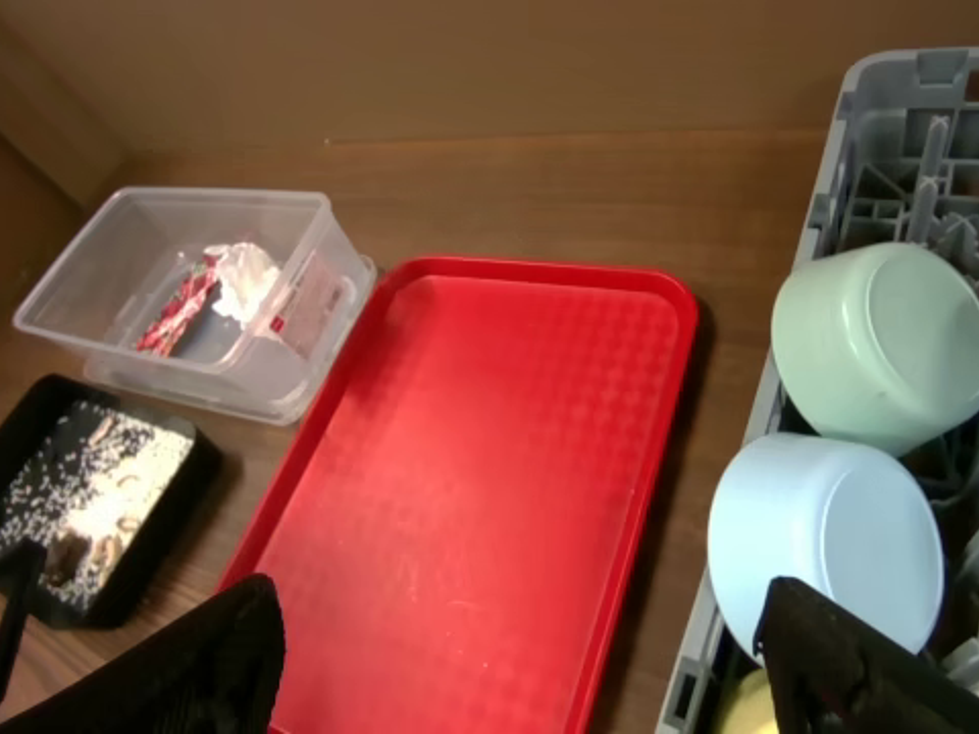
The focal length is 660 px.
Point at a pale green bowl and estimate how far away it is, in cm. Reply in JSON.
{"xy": [884, 343], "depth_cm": 31.5}
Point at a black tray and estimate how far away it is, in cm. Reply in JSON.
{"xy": [9, 449], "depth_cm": 66.0}
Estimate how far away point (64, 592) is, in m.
0.562
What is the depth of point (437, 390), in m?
0.548
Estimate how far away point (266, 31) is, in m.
0.672
